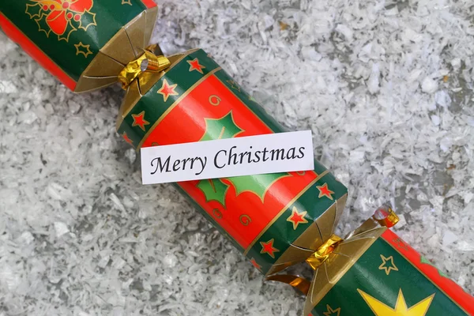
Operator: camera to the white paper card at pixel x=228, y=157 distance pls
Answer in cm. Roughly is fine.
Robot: 27cm
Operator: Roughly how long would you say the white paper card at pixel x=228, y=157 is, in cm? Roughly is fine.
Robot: 7cm
